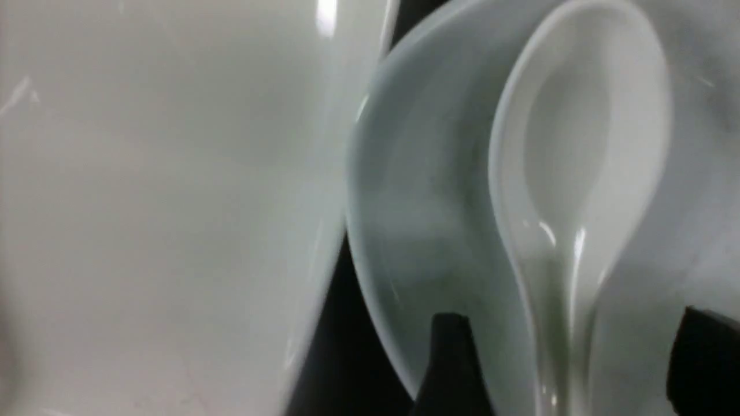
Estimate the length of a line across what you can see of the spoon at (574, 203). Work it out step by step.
Actual size: about 4.0 cm
Opposite edges: (489, 177), (638, 223)
Apparent size = sqrt((638 - 489)^2 + (223 - 177)^2) = 156 px
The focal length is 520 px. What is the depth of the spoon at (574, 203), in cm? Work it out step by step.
Distance from the camera = focal length * actual size / apparent size = 520 * 4.0 / 156 = 13.3 cm
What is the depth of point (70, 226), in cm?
14.9
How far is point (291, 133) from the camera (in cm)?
13.2
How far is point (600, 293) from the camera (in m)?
0.140
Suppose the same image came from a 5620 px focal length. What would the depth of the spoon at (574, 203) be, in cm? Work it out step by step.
Distance from the camera = focal length * actual size / apparent size = 5620 * 4.0 / 156 = 144.1 cm
